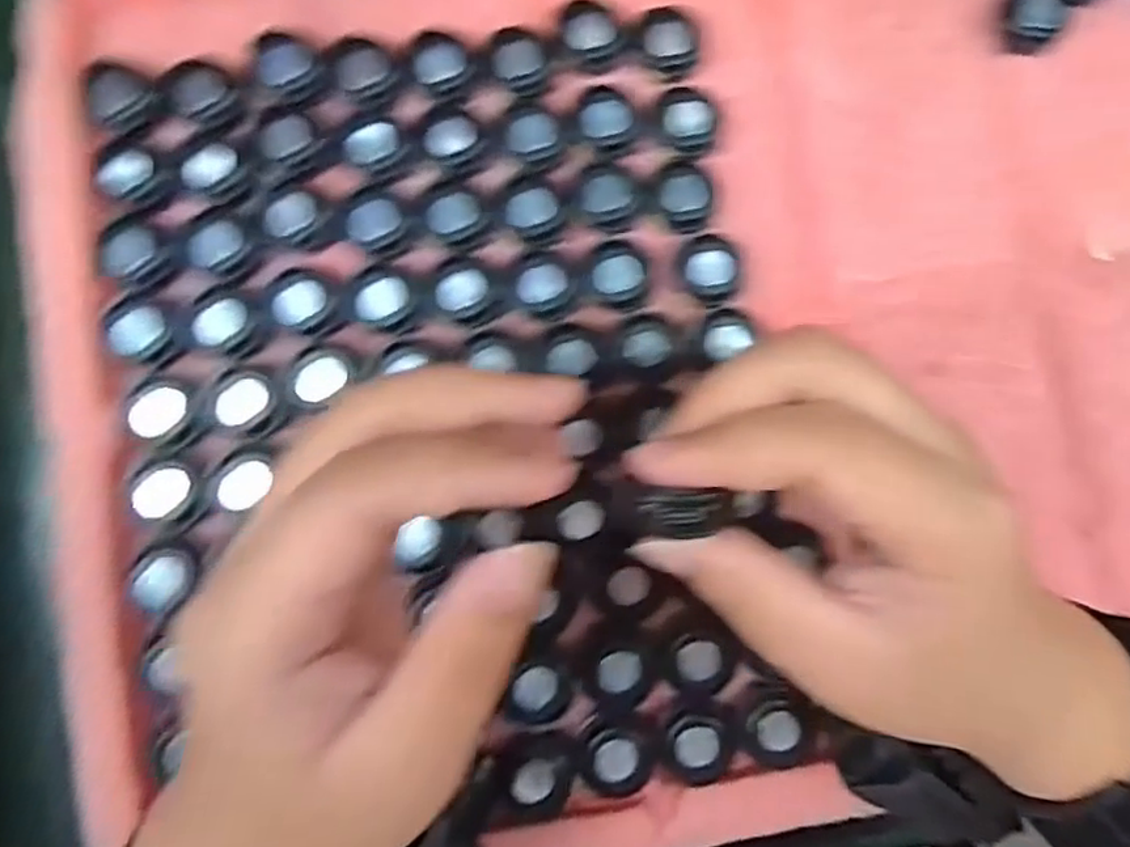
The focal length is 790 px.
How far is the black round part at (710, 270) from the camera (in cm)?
31.5
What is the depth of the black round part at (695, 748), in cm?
29.3
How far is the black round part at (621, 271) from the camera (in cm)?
31.4
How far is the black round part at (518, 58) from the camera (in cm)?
31.9
